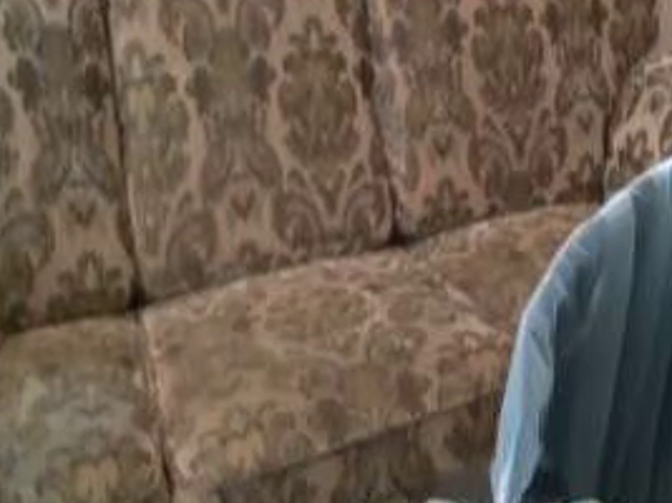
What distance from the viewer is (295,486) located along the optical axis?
1.155 metres

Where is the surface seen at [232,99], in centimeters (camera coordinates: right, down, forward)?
(-20.2, -23.6, 170.2)

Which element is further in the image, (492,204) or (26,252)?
(492,204)

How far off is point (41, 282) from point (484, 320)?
0.823m

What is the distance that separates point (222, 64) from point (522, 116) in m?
0.666

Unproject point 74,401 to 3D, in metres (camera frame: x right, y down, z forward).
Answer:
(-0.383, 0.165, 1.298)

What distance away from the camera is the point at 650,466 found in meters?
0.241

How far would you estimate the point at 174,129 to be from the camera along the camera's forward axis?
5.517ft

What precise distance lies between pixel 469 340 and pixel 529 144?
2.144ft

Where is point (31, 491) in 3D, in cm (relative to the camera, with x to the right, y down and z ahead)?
(-38.4, 22.9, 112.7)

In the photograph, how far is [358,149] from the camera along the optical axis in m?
1.772

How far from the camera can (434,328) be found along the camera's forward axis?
53.37 inches

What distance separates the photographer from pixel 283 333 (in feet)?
4.628

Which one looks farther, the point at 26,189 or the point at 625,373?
the point at 26,189

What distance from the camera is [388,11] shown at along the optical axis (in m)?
1.782

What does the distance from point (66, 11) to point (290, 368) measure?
727mm

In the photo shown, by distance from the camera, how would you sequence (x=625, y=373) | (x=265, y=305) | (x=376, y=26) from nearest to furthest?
(x=625, y=373) < (x=265, y=305) < (x=376, y=26)

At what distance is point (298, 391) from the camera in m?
1.241

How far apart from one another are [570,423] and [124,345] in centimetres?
136.8

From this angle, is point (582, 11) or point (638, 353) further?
point (582, 11)

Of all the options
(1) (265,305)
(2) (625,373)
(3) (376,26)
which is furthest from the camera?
(3) (376,26)

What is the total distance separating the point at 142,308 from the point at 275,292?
0.913 feet

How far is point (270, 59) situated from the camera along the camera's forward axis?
5.641 ft
